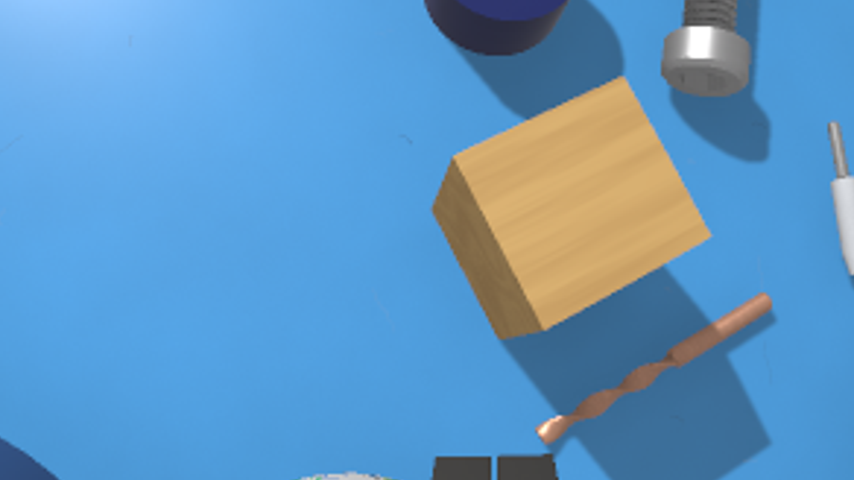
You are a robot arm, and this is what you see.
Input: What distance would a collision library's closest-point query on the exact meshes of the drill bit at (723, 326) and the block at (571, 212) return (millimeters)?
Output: 24 mm.
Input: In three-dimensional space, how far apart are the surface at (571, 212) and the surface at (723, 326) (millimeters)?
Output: 77 mm.
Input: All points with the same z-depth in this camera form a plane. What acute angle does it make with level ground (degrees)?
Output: 10 deg.
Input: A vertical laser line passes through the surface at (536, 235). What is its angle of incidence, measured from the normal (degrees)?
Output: 0 deg.
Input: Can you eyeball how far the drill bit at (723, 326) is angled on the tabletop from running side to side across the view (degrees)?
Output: 27 deg.
